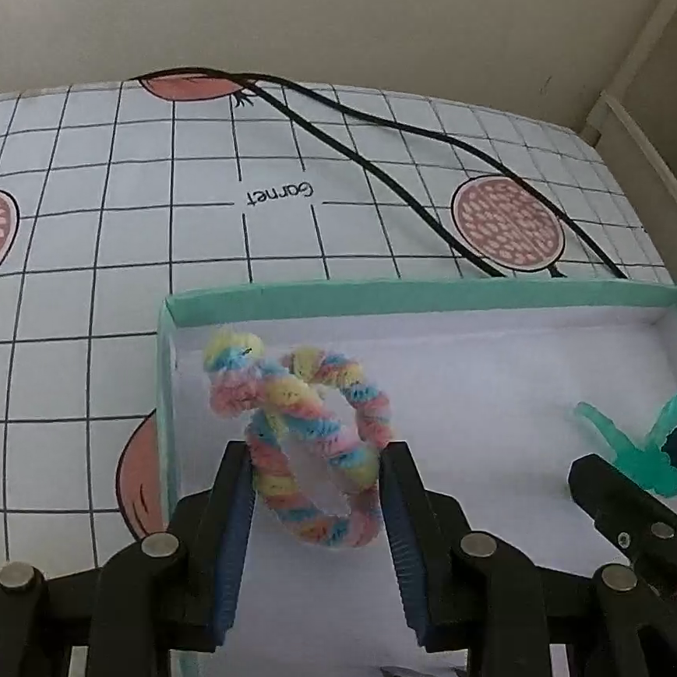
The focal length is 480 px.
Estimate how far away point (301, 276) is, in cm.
17.7
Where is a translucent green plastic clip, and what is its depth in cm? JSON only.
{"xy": [646, 464], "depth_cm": 14.5}
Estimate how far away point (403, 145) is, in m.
0.23
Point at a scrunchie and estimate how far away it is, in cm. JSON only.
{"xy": [282, 394], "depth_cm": 10.8}
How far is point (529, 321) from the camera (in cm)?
17.1
